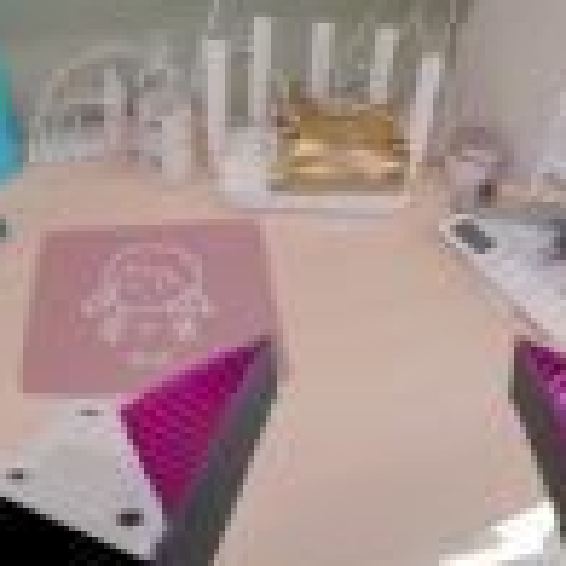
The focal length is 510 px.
Operator: Find the white router and give the pixel.
Robot: <245, 170>
Operator: At which pixel can you see a pink mouse mat, and how far away, in meters?
Robot: <147, 308>, 0.491 meters
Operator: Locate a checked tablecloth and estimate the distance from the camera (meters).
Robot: Not in frame
